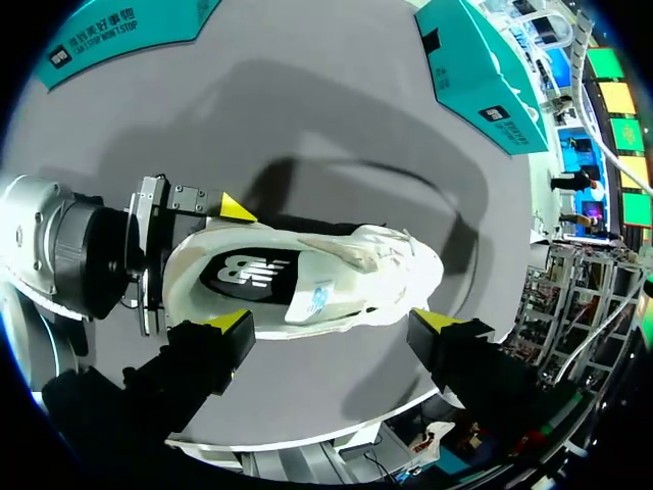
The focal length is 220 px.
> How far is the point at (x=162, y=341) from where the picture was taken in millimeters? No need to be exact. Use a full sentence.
The camera sees the point at (x=162, y=341) at a depth of 172 millimetres.
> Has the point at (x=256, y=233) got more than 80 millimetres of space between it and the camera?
yes
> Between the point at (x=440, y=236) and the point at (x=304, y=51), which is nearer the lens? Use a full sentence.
Comparing how far the point at (x=304, y=51) and the point at (x=440, y=236) are from the camera, the nearer is the point at (x=304, y=51).
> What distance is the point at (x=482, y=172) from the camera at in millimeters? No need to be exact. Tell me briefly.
The point at (x=482, y=172) sits 363 millimetres from the camera.
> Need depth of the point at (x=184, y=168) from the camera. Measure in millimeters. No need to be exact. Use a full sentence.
From the viewpoint of this photo, the point at (x=184, y=168) is 177 millimetres away.
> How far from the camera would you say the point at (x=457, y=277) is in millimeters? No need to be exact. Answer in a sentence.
The distance between the camera and the point at (x=457, y=277) comes out to 347 millimetres.
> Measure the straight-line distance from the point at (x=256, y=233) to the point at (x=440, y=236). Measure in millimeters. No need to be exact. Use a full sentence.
Measured point to point, the point at (x=256, y=233) and the point at (x=440, y=236) are 288 millimetres apart.
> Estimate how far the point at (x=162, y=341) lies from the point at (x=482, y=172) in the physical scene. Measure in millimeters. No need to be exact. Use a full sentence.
The straight-line distance between the point at (x=482, y=172) and the point at (x=162, y=341) is 607 millimetres.
